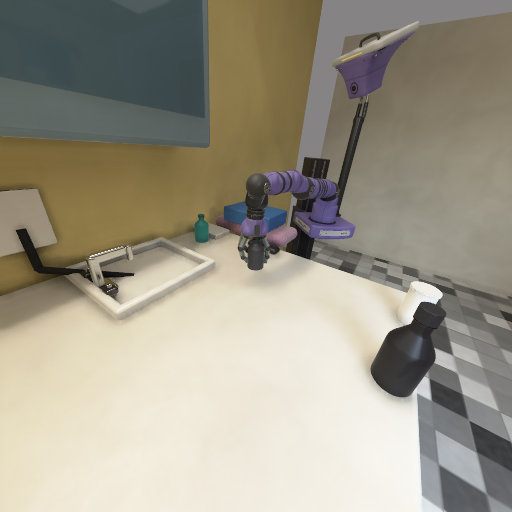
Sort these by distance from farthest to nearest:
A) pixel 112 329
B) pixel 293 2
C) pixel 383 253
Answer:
pixel 383 253, pixel 293 2, pixel 112 329

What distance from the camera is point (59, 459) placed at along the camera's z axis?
33.6 cm

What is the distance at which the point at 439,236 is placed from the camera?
2.666 metres

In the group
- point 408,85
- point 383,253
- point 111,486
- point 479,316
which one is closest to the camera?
point 111,486

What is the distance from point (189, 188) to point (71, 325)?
785mm

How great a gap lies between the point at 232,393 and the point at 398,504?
0.308 m

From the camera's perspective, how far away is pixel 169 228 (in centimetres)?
108.9

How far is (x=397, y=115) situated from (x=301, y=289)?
9.413 feet

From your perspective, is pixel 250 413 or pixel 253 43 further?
pixel 253 43

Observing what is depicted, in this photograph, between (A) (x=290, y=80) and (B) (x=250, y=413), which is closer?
(B) (x=250, y=413)

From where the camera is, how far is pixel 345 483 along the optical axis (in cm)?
34.0

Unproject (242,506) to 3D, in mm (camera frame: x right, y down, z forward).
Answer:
(-20, 366, 309)

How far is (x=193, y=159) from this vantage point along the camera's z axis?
1080mm

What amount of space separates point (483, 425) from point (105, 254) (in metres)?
2.127

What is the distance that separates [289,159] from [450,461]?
2.237 metres

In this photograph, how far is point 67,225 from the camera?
0.731 metres

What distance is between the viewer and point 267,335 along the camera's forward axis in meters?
0.592

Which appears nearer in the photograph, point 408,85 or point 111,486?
point 111,486

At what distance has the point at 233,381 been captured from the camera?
470 mm

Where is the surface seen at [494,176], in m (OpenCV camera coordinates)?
(2.528, -0.843, 2.242)

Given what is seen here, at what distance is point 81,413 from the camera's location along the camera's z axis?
393 mm

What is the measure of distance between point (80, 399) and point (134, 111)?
0.715 meters

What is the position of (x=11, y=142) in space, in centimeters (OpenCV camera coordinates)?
(-66.2, -30.7, 57.2)
